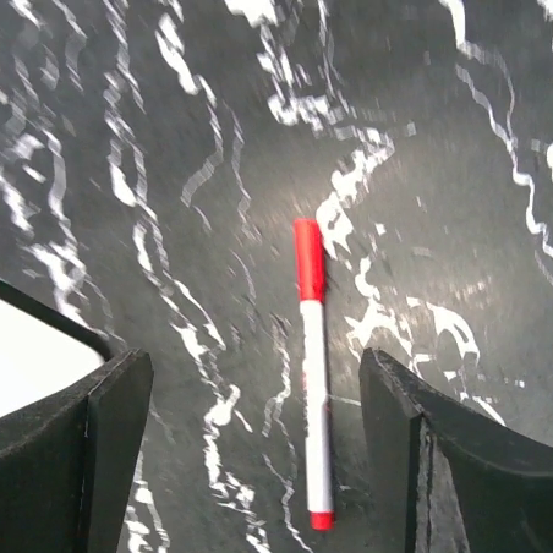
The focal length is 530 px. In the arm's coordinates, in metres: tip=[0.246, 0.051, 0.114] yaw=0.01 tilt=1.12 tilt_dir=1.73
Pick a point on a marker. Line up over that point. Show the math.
Marker: pixel (307, 229)
Spot straight below the gripper: (329, 383)
Gap right in the image ≈ -0.007 m
Gap up in the image ≈ 0.072 m
Image right, in the arm's axes = (cos(yaw), sin(yaw)) = (cos(0.01), sin(0.01)) = (1.000, 0.010)
Image up, in the arm's axes = (-sin(yaw), cos(yaw)) = (-0.010, 1.000)
Move = gap right · image right + gap up · image up = -0.007 · (1.000, 0.010) + 0.072 · (-0.010, 1.000) = (-0.008, 0.072) m
Target = tip + move = (0.246, 0.051) + (-0.008, 0.072) = (0.238, 0.123) m
Distance to move = √((-0.008)² + 0.072²) = 0.072 m
Lined up already (within 0.02 m)? 0.072 ≥ 0.02, so no
